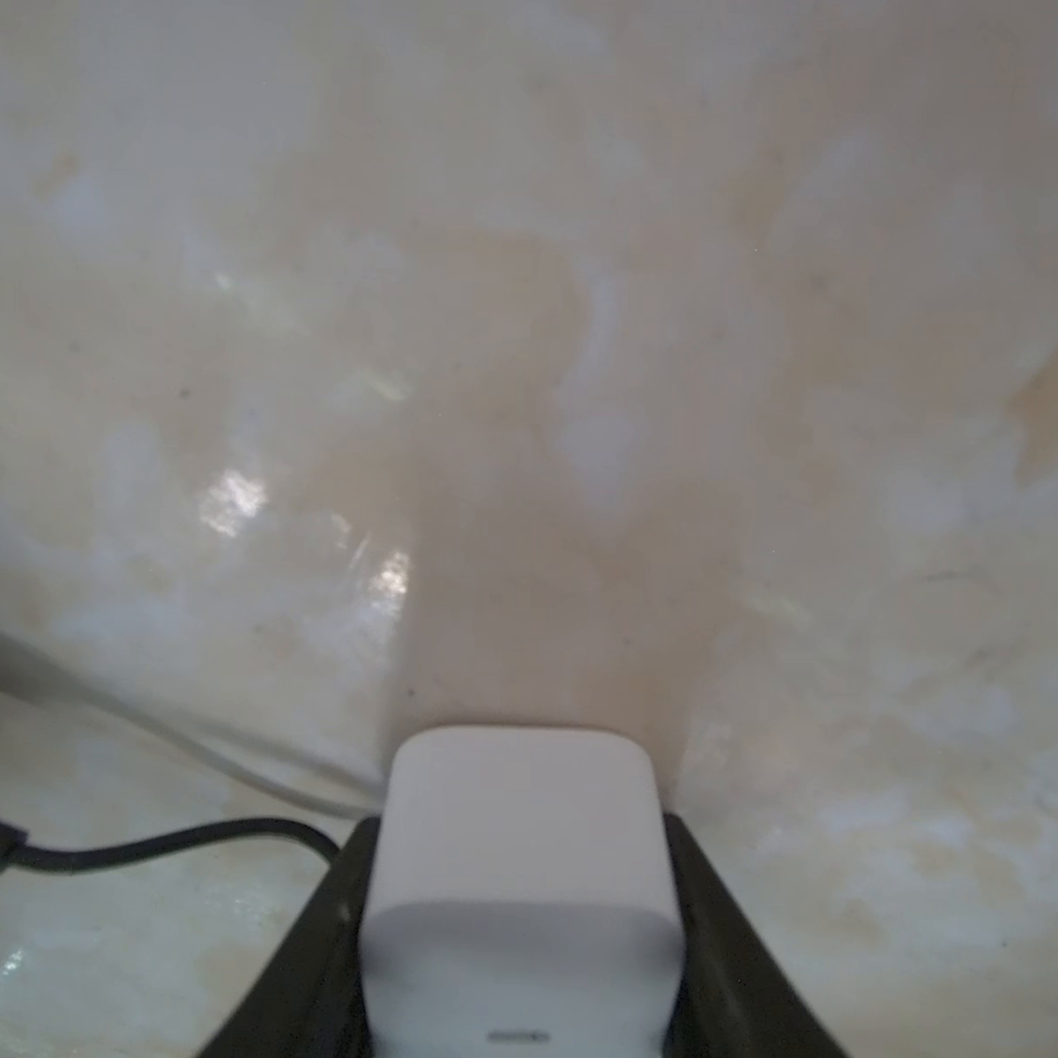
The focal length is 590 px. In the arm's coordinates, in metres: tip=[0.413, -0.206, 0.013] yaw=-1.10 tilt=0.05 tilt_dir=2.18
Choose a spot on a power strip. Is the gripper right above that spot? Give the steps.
Power strip: pixel (512, 853)
Where the gripper would land: (523, 851)
Error right in the image ≈ -0.001 m
Error up in the image ≈ 0.022 m
Image right, in the arm's axes = (cos(yaw), sin(yaw)) = (cos(-1.10), sin(-1.10)) = (0.454, -0.891)
Image up, in the arm's axes = (-sin(yaw), cos(yaw)) = (0.891, 0.454)
Move = error right * image right + error up * image up = -0.001 * (0.454, -0.891) + 0.022 * (0.891, 0.454) = (0.019, 0.011) m
Target = tip + move = (0.413, -0.206) + (0.019, 0.011) = (0.432, -0.195) m
Length of the move = sqrt(0.019^2 + 0.011^2) = 0.022 m
Lined up (within 0.02 m)? 0.022 >= 0.02, so no
